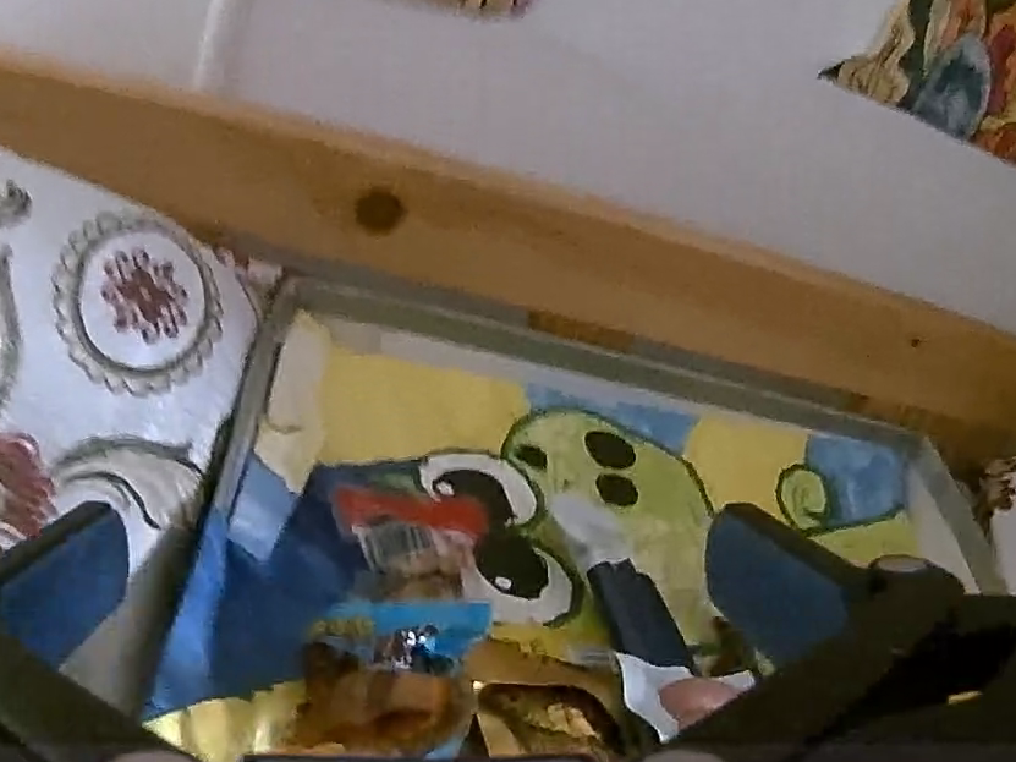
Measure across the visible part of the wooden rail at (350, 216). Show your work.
True size ≈ 6.1 cm
Endpoints: (335, 269), (374, 135)
Size in pixels = √((374 − 335)² + (269 − 135)²) = 140 px
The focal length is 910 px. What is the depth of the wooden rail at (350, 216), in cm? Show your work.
Depth = focal length × true size / size in pixels = 910 × 6.1 / 140 = 39.6 cm
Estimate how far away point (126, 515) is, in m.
0.265
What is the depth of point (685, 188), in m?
0.461
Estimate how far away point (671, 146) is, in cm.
45.2
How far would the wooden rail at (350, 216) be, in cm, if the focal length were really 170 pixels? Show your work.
Depth = focal length × true size / size in pixels = 170 × 6.1 / 140 = 7.4 cm
